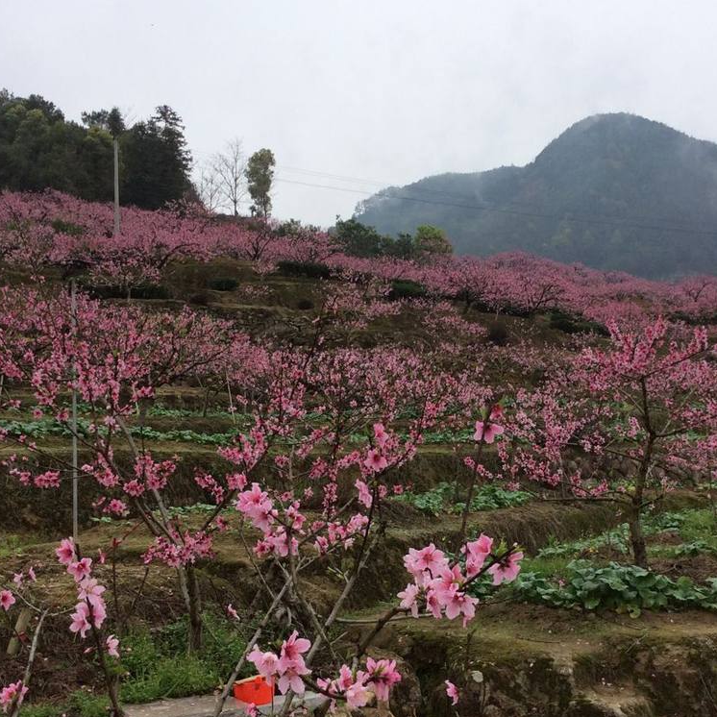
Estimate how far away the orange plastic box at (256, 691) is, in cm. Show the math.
Edge pixels: (232, 690), (274, 690)
True span ≈ 29.1 cm
Apparent span = 274 - 232 = 42 px
Focal length ≈ 650 px
Distance from the camera = focal length · true span / apparent span = 650 · 29.1 / 42 = 450.4 cm
